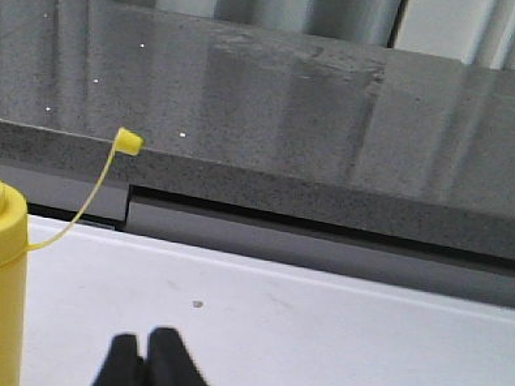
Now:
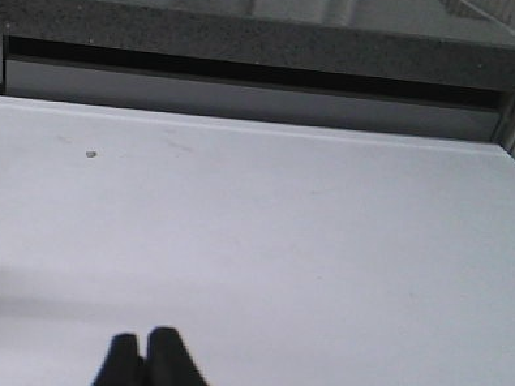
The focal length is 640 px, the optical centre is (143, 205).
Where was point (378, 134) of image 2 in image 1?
[483, 306]
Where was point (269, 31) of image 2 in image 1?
[377, 203]
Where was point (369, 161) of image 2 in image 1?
[471, 337]
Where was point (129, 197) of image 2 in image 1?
[230, 357]
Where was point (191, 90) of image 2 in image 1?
[296, 244]
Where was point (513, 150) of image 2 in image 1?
out of view
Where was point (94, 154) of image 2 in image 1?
[200, 304]
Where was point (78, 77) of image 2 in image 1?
[192, 222]
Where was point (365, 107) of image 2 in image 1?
[471, 277]
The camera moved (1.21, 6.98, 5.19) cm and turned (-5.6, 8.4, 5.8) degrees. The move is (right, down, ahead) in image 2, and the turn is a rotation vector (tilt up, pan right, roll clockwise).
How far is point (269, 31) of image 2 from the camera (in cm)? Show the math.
In image 1: (377, 203)
Lens distortion: small
Without the rotation = (377, 203) rotated by (5.6, -8.4, -5.8) degrees = (272, 123)
Shift in y = 123 − 31 = 92 px
Pixels from centre = 123 − 205 = -82 px
Depth = (focal length × move down − pixels from centre × move ahead) ÷ shift = (640 × 6.98 − (-82) × 5.19) ÷ 92 = (4467.2 − (-425.58)) ÷ 92 = 4892.78 ÷ 92 = 53.2 cm
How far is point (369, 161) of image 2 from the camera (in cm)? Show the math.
In image 1: (471, 337)
Lens distortion: small
Without the rotation = (471, 337) rotated by (5.6, -8.4, -5.8) degrees = (364, 240)
Shift in y = 240 − 161 = 79 px
Pixels from centre = 240 − 205 = 35 px
Depth = (focal length × move down − pixels from centre × move ahead) ÷ shift = (640 × 6.98 − 35 × 5.19) ÷ 79 = (4467.2 − 181.65) ÷ 79 = 4285.55 ÷ 79 = 54.2 cm
